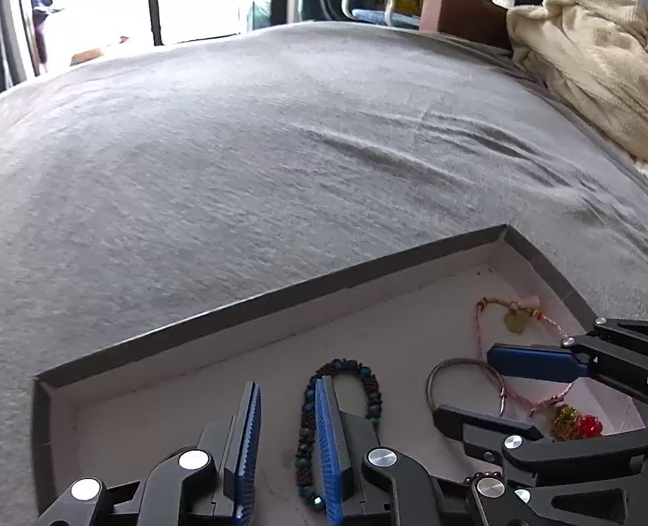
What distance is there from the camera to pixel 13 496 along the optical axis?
9.3 cm

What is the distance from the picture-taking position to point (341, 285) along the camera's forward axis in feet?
0.587

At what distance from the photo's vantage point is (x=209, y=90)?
434mm

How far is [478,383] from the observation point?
0.581ft

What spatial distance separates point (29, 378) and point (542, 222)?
0.415m

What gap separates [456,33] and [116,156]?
104.8 cm

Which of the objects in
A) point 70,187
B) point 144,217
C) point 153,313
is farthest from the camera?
point 70,187

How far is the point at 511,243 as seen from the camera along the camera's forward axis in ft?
0.745

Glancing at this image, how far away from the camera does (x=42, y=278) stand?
0.189m

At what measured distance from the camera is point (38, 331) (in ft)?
0.527

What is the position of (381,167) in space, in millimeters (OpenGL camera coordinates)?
(54, 90, -325)

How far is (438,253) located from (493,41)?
1140 millimetres

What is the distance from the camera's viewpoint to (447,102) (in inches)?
19.44

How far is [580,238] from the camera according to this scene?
0.964ft

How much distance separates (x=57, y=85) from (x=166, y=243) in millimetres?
581

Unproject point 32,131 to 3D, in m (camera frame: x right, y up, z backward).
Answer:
(-0.397, 0.202, -0.352)

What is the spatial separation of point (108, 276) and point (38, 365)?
73mm

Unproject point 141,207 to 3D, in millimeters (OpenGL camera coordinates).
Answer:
(-139, 46, -248)

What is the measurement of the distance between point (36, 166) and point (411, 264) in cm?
38.4

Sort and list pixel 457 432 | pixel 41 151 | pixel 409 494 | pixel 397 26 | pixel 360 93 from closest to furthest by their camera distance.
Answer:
1. pixel 409 494
2. pixel 457 432
3. pixel 41 151
4. pixel 360 93
5. pixel 397 26

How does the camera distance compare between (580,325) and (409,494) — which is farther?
(580,325)

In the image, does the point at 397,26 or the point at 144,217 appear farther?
the point at 397,26
